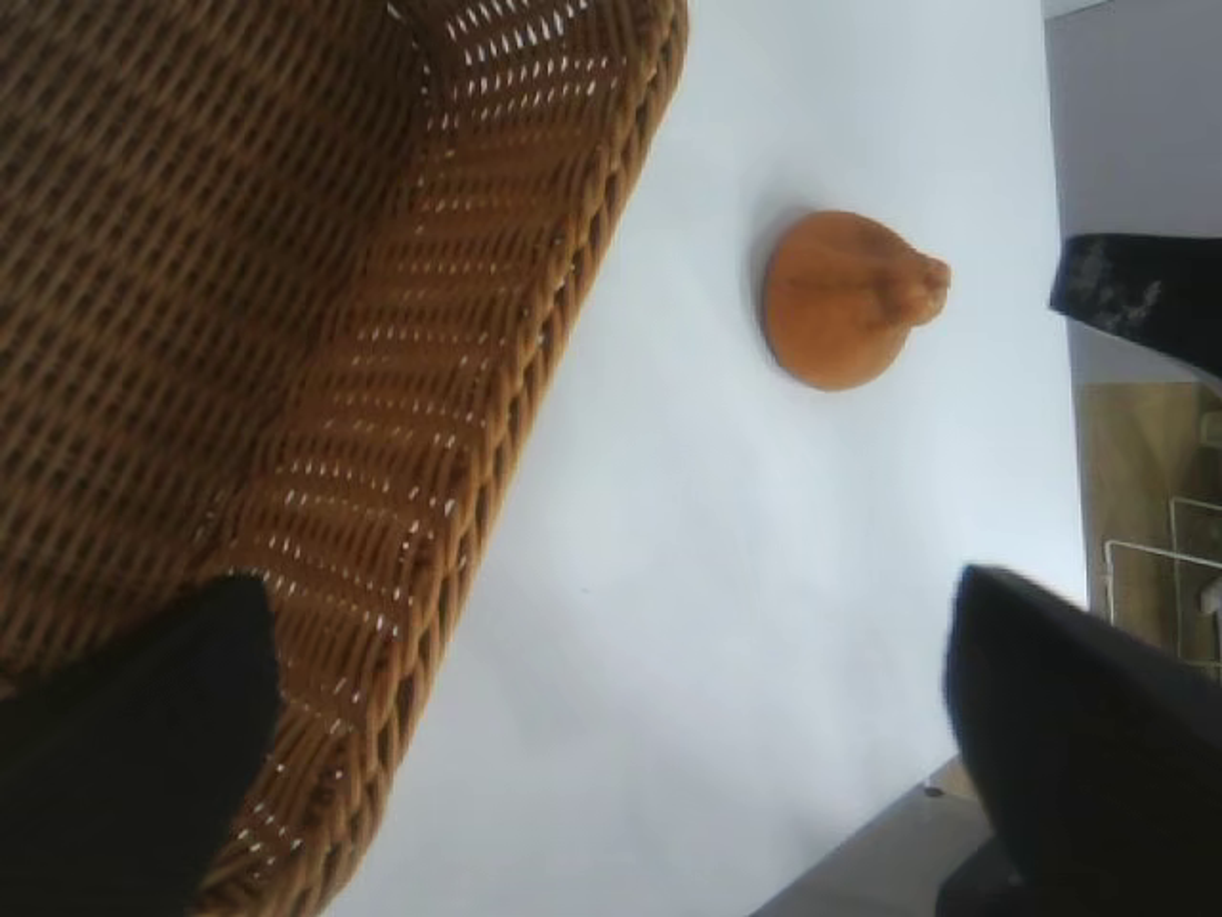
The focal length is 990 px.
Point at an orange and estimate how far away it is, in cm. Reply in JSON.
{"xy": [844, 298], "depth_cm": 44.3}
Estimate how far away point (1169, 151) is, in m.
0.684
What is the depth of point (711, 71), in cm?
44.5
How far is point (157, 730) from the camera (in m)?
0.096
